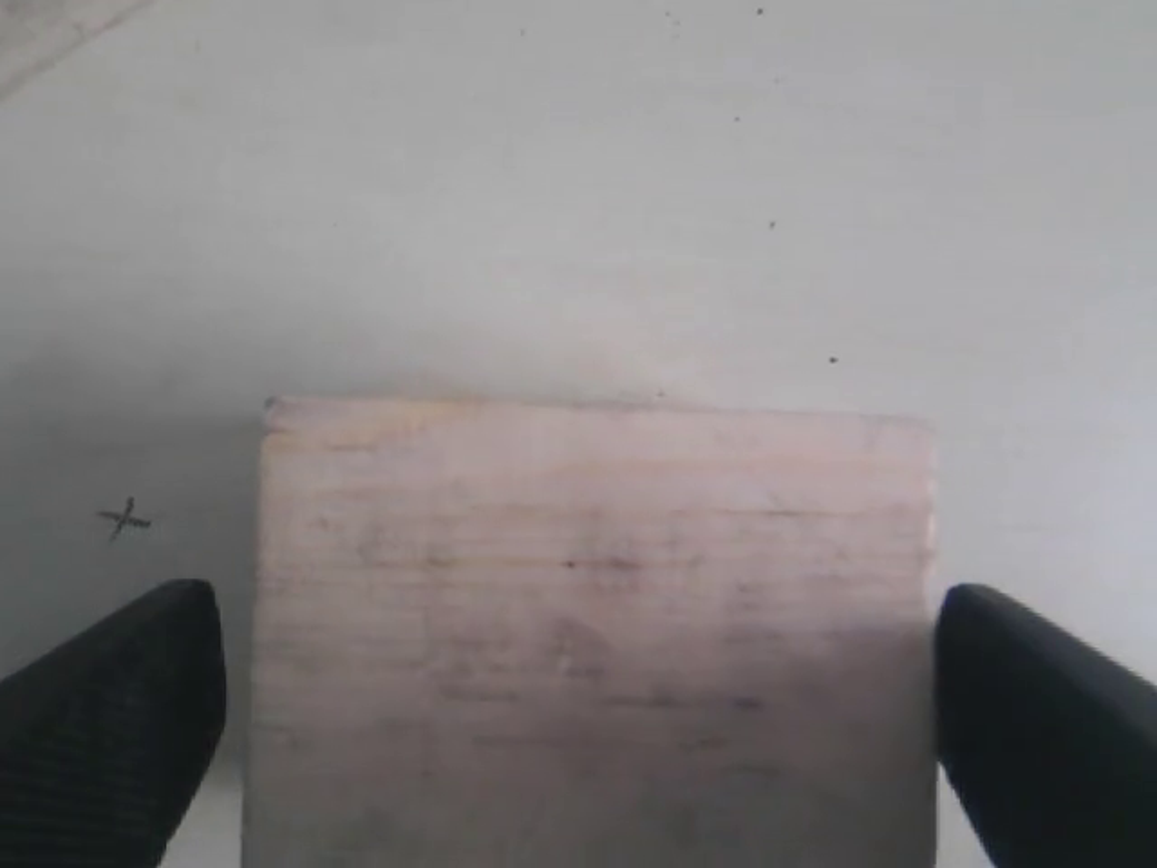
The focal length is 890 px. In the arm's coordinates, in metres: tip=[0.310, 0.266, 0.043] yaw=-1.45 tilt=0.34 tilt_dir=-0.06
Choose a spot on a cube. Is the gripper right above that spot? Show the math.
Cube: pixel (597, 617)
Where the gripper would land: (587, 649)
Offset right in the picture ≈ -0.001 m
Offset up in the picture ≈ 0.008 m
Picture right, in the arm's axes = (cos(yaw), sin(yaw)) = (cos(-1.45), sin(-1.45)) = (0.121, -0.993)
Picture up, in the arm's axes = (-sin(yaw), cos(yaw)) = (0.993, 0.121)
Move = offset right · picture right + offset up · picture up = -0.001 · (0.121, -0.993) + 0.008 · (0.993, 0.121) = (0.008, 0.002) m
Target = tip + move = (0.310, 0.266) + (0.008, 0.002) = (0.318, 0.268) m
Distance to move = √(0.008² + 0.002²) = 0.008 m
Lined up (within 0.02 m)? 0.008 < 0.02, so yes
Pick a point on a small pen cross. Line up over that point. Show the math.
Small pen cross: pixel (125, 521)
Where the gripper would land: (587, 649)
Offset right in the picture ≈ -0.086 m
Offset up in the picture ≈ 0.006 m
Picture right, in the arm's axes = (cos(yaw), sin(yaw)) = (cos(-1.45), sin(-1.45)) = (0.121, -0.993)
Picture up, in the arm's axes = (-sin(yaw), cos(yaw)) = (0.993, 0.121)
Move = offset right · picture right + offset up · picture up = -0.086 · (0.121, -0.993) + 0.006 · (0.993, 0.121) = (-0.004, 0.086) m
Target = tip + move = (0.310, 0.266) + (-0.004, 0.086) = (0.306, 0.352) m
Distance to move = √((-0.004)² + 0.086²) = 0.086 m
Lined up already (within 0.02 m)? 0.086 ≥ 0.02, so no
